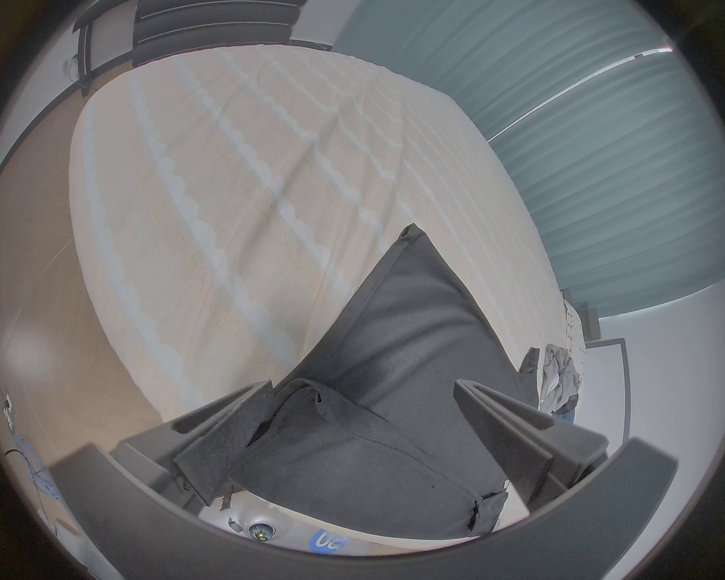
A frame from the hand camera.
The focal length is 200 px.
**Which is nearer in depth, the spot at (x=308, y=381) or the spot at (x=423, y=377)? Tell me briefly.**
The spot at (x=308, y=381).

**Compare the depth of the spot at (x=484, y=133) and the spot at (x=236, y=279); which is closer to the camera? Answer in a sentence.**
The spot at (x=236, y=279) is nearer the lens.

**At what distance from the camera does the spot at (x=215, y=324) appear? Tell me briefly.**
Looks like 4.7 inches.

